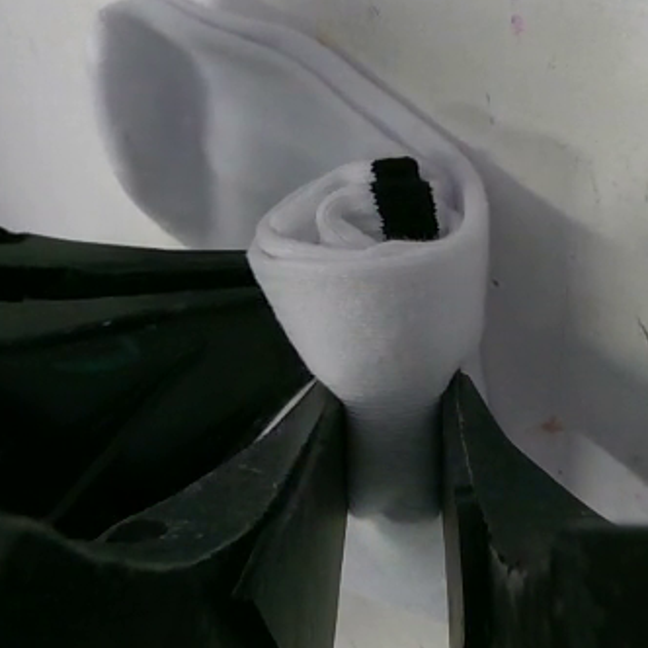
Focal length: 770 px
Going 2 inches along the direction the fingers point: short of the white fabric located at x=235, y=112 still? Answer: Yes
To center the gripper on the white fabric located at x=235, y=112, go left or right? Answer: Left for the white fabric located at x=235, y=112.
